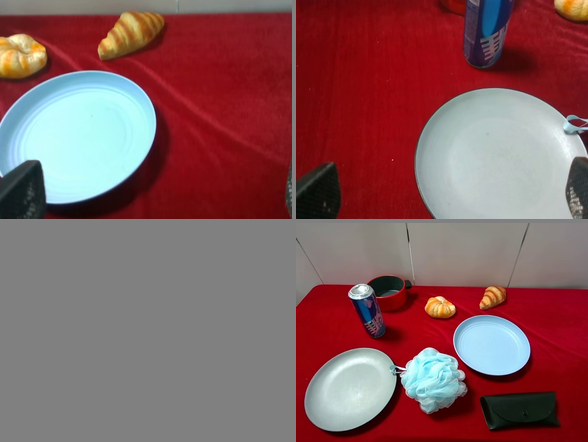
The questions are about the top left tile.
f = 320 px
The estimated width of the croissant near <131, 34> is 3 in.
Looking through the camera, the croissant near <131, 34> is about 23 in away.
